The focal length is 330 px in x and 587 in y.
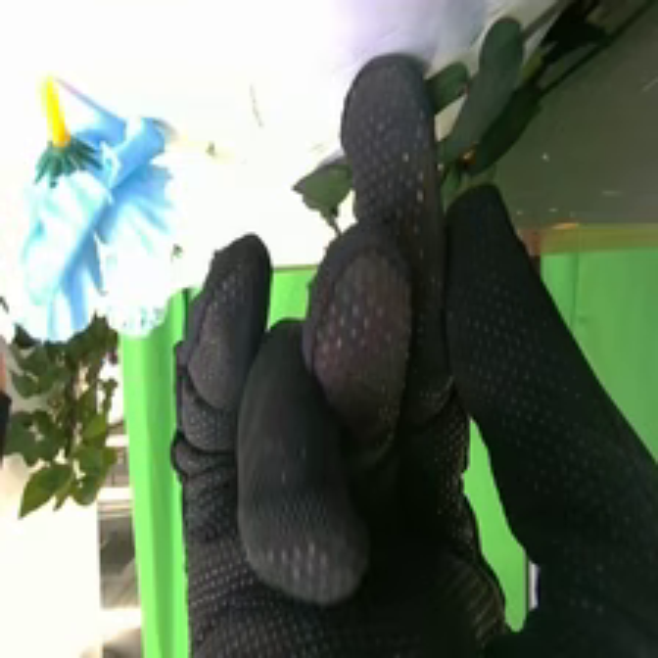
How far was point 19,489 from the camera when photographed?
7.982 ft

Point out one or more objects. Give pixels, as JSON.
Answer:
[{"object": "blue flower", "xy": [83, 242]}]

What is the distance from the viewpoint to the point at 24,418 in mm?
2353

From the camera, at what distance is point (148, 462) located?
4.032 feet

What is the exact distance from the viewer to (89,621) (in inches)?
124.13

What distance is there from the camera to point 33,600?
2548 mm

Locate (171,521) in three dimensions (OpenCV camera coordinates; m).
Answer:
(-0.616, 0.420, 1.267)

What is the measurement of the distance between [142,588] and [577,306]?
1690 millimetres

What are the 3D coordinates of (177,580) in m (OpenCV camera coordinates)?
(-0.598, 0.552, 1.276)

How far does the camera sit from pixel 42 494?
7.855 ft

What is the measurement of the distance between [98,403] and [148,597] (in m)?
1.77

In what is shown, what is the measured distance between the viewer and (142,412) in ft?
3.98

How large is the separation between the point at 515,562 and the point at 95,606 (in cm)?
377.1

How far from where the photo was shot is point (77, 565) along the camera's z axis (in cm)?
302.8
